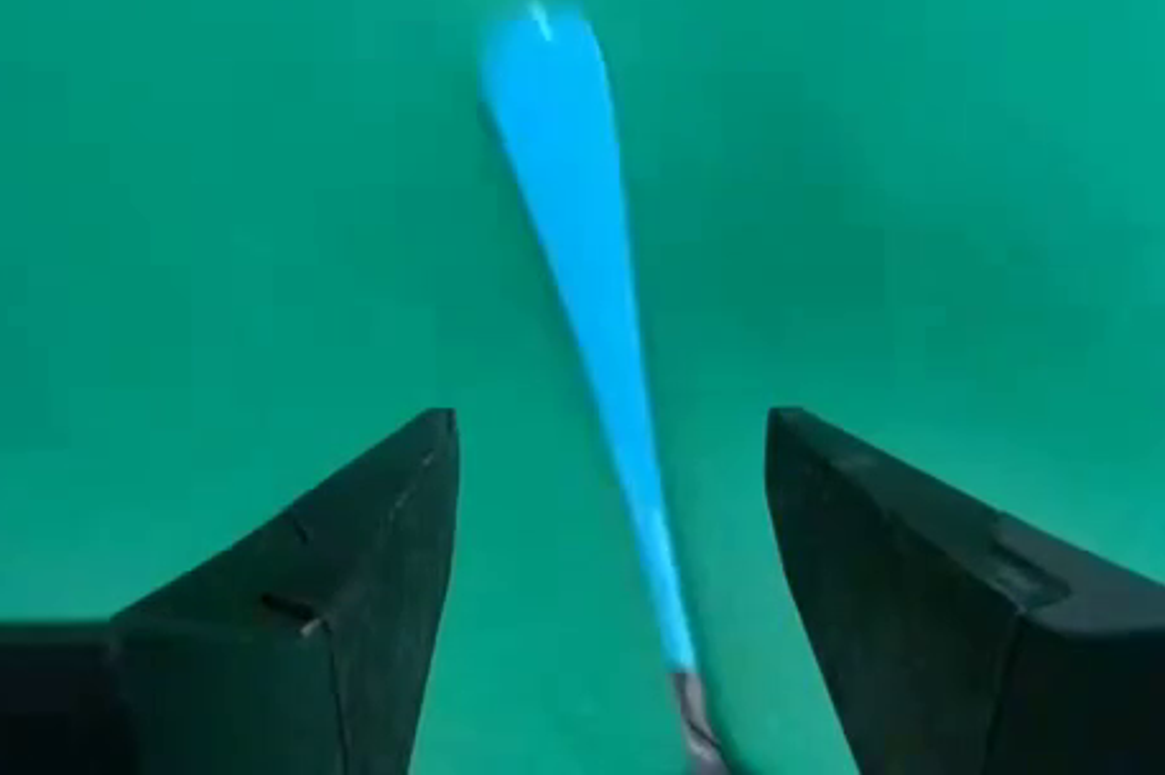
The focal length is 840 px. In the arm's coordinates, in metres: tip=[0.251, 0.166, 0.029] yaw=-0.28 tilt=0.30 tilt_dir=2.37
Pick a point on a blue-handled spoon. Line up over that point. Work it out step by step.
Blue-handled spoon: at (585, 291)
Spot straight below the gripper: (667, 375)
Gap right in the picture ≈ -0.014 m
Gap up in the picture ≈ 0.014 m
Picture right, in the arm's axes = (cos(yaw), sin(yaw)) = (cos(-0.28), sin(-0.28)) = (0.961, -0.276)
Picture up, in the arm's axes = (-sin(yaw), cos(yaw)) = (0.276, 0.961)
Move = gap right * picture right + gap up * picture up = -0.014 * (0.961, -0.276) + 0.014 * (0.276, 0.961) = (-0.010, 0.017) m
Target = tip + move = (0.251, 0.166) + (-0.010, 0.017) = (0.241, 0.183) m
Length of the move = sqrt((-0.010)^2 + 0.017^2) = 0.01972 m
Lined up before the move (within 0.02 m)? 0.01972 < 0.02, so yes
